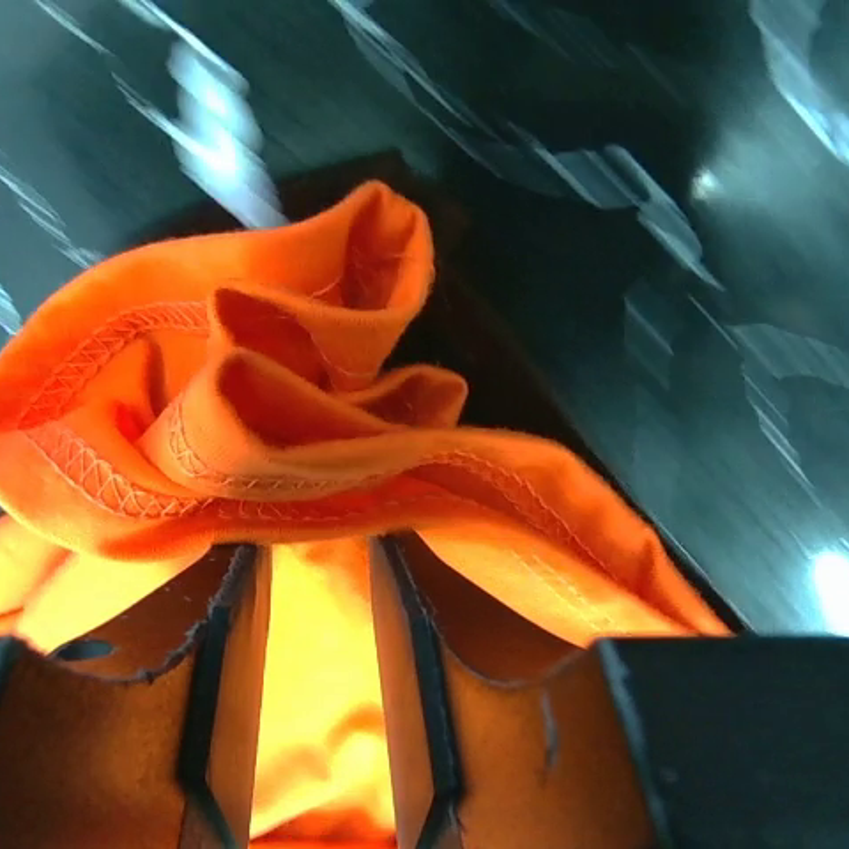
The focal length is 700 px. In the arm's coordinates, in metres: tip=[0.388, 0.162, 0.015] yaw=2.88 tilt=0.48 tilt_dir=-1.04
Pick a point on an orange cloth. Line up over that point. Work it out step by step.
Orange cloth: at (310, 458)
Going straight down, the gripper lands at: (328, 506)
Gap right in the image ≈ 0.010 m, after correcting for the viewing angle (in raw pixels, the point is left of the landing spot)
Gap up in the image ≈ 0.034 m
Image right, in the arm's axes = (cos(yaw), sin(yaw)) = (cos(2.88), sin(2.88)) = (-0.966, 0.259)
Image up, in the arm's axes = (-sin(yaw), cos(yaw)) = (-0.259, -0.966)
Move = gap right × image right + gap up × image up = 0.010 × (-0.966, 0.259) + 0.034 × (-0.259, -0.966) = (-0.018, -0.030) m
New position = tip + move = (0.388, 0.162) + (-0.018, -0.030) = (0.370, 0.132) m
Distance to move = √((-0.018)² + (-0.030)²) = 0.035 m
Lined up to begin with (within 0.02 m)? 0.035 ≥ 0.02, so no
